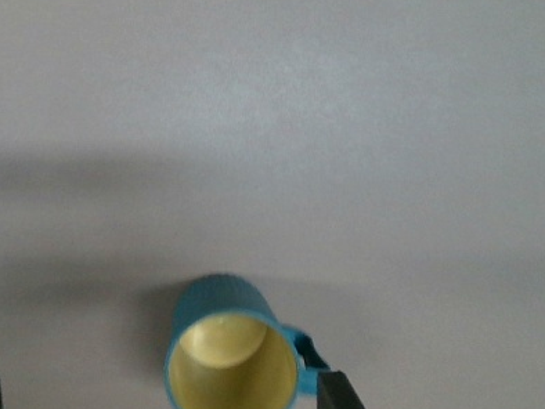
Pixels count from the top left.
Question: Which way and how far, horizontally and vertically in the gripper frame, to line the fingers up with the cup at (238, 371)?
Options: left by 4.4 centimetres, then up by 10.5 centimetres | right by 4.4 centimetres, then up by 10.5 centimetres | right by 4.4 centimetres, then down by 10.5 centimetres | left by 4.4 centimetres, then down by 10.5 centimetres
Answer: right by 4.4 centimetres, then down by 10.5 centimetres

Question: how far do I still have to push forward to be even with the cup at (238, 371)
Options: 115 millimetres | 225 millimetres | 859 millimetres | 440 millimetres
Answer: 225 millimetres

